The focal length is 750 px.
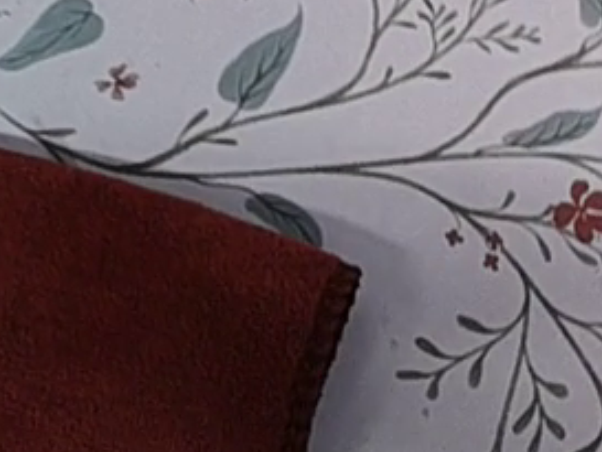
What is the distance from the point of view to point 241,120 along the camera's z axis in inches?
7.43

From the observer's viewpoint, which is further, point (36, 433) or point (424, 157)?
point (424, 157)

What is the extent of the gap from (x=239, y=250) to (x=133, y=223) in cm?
2.6

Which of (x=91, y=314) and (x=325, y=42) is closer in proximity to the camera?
(x=91, y=314)

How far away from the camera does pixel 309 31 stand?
7.66 inches

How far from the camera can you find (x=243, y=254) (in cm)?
16.9

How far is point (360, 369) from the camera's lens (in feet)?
0.562

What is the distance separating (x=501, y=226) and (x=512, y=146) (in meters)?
0.021

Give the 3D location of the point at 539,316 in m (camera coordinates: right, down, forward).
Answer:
(0.057, 0.021, 0.173)

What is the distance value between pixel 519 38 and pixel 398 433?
0.345ft

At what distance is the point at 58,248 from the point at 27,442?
4.7cm

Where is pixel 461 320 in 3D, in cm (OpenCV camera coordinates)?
(3.8, 2.2, 17.3)

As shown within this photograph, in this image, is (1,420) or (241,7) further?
(241,7)

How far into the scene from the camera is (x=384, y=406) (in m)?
0.169

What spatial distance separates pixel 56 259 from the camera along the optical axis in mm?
173

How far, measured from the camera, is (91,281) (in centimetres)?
17.2

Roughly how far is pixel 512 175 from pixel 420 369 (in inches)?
2.07

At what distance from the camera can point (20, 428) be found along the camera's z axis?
163 millimetres

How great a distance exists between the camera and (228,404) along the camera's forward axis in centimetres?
16.3

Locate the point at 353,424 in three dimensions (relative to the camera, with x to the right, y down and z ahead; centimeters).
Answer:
(1.3, 4.5, 16.8)

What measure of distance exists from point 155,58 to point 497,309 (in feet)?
0.356
